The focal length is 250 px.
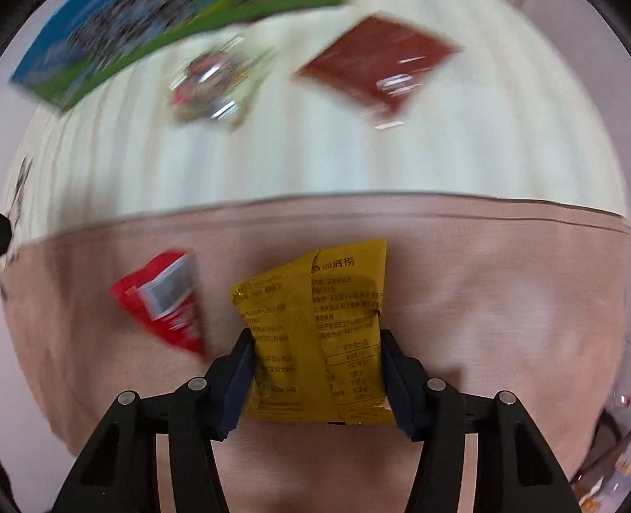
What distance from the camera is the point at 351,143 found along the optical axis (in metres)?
0.128

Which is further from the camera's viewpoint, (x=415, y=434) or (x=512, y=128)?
(x=512, y=128)

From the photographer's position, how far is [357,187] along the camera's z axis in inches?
5.07

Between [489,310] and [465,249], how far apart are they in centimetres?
3.7

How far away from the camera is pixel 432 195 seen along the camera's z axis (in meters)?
0.121

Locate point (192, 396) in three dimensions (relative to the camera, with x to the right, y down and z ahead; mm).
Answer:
(-39, 44, 65)

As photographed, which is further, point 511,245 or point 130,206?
point 130,206

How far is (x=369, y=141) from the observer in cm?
12.6

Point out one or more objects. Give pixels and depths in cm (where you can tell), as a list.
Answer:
- dark red packet [380,67]: 12.5 cm
- pale crumpled packet [211,88]: 13.9 cm
- pink band [483,319]
- yellow packet [318,335]

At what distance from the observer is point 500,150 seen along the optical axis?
0.369ft

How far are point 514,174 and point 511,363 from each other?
113 millimetres

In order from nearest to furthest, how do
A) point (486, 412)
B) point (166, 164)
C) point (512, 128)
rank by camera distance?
point (486, 412) → point (512, 128) → point (166, 164)

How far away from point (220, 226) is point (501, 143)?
0.178 m

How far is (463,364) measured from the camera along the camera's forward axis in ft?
0.380

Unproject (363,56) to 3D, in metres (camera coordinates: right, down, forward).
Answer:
(0.031, -0.131, 0.127)

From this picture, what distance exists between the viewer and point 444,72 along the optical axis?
11.8cm

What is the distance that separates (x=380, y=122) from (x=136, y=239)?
0.591ft

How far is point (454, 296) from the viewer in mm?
118
